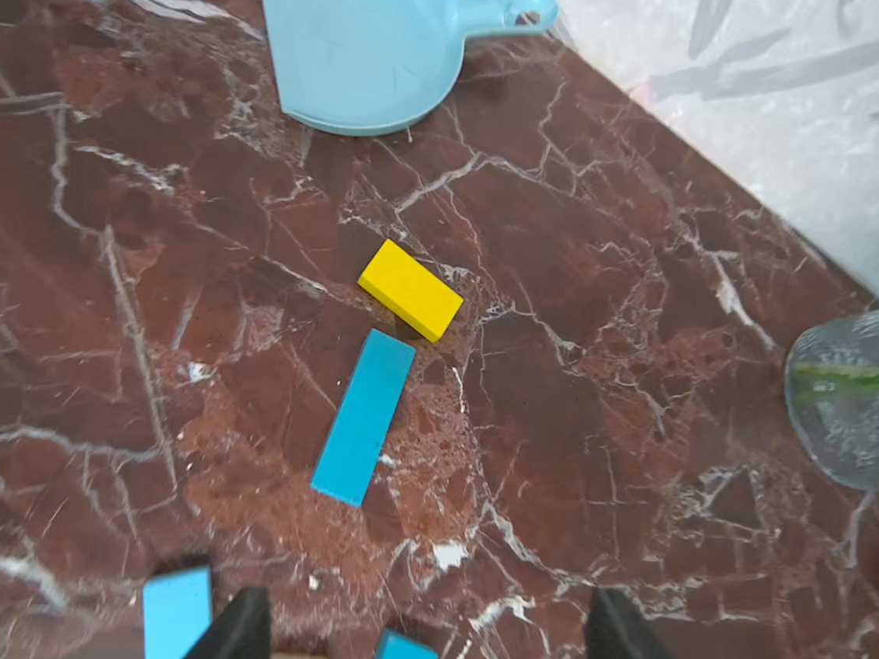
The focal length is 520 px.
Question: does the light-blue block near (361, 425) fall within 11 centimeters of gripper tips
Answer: no

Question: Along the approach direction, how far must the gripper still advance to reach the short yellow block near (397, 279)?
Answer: The fingertips would draw even with the short yellow block near (397, 279) after a forward move of 23.3 centimeters.

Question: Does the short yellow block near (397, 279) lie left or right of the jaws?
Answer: Horizontally, the short yellow block near (397, 279) is offset from the gripper to the left.

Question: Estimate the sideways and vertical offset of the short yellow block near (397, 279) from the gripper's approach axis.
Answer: The alignment correction needed for the short yellow block near (397, 279) in the gripper's frame is 2.1 centimeters left and 4.2 centimeters down.

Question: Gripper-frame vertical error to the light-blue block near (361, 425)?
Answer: The up/down move of the end effector in its own frame that lines it up with the light-blue block near (361, 425) is 9.9 centimeters down.

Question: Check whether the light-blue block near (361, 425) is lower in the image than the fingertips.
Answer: No.

